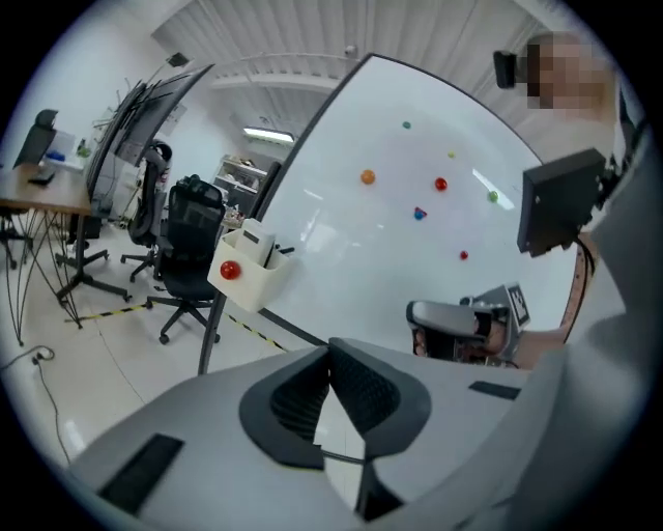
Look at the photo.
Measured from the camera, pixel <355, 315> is 32.5cm away.
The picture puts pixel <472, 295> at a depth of 29.4cm.
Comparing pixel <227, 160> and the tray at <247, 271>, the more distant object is pixel <227, 160>.
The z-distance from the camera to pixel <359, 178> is 31.0cm.
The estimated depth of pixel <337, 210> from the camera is 31.8cm.
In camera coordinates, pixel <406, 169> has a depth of 29.9cm.
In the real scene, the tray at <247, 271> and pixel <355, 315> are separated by 23.9cm, point to point.
